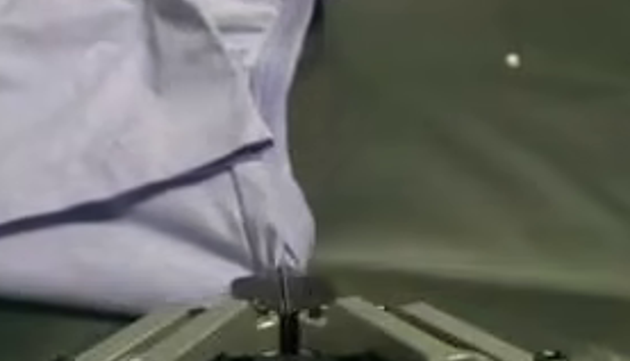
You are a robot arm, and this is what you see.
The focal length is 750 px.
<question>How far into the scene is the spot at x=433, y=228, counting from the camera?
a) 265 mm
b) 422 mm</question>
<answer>a</answer>
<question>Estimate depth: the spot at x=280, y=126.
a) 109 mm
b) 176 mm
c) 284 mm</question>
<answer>c</answer>
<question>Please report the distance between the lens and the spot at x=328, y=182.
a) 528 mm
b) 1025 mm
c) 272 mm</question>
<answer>c</answer>
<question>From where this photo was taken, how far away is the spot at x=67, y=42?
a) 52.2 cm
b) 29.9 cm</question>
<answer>b</answer>
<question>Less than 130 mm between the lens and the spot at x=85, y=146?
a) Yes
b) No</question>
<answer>b</answer>
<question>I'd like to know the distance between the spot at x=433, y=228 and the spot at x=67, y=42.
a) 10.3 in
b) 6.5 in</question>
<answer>b</answer>
